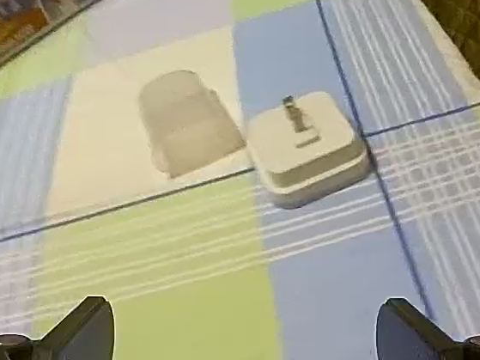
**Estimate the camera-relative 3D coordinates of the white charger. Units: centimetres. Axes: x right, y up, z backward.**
(3.7, 0.0, -36.7)

